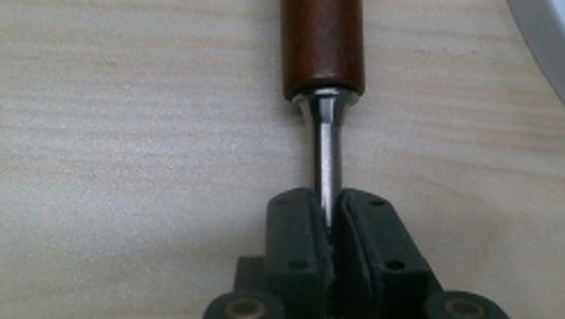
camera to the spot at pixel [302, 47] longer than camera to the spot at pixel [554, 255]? no
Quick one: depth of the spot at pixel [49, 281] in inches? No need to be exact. ~4 in
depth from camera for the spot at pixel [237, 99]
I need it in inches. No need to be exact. ~5 in
